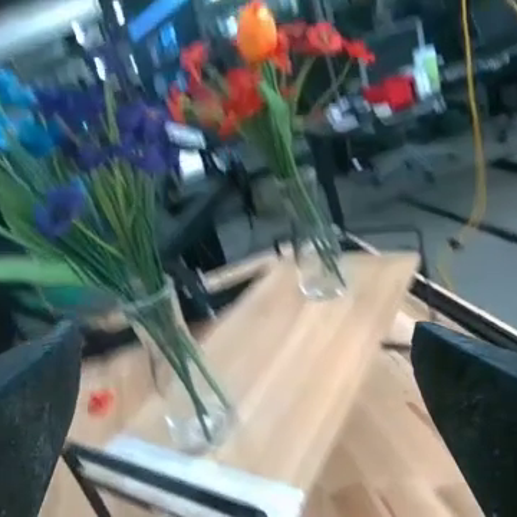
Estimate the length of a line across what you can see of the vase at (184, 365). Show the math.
Real span: about 4.5 cm
Opposite edges: (152, 378), (203, 359)
Span in pixels = sqrt((203 - 152)^2 + (378 - 359)^2) = 54 px
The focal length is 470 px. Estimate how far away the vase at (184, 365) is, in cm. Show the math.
Depth = focal length * real span / span in pixels = 470 * 4.5 / 54 = 39.2 cm
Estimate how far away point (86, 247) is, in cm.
33.0
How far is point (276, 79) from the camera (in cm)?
42.0
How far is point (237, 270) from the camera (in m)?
1.047
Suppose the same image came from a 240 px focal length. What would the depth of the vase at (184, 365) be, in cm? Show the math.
Depth = focal length * real span / span in pixels = 240 * 4.5 / 54 = 20.0 cm
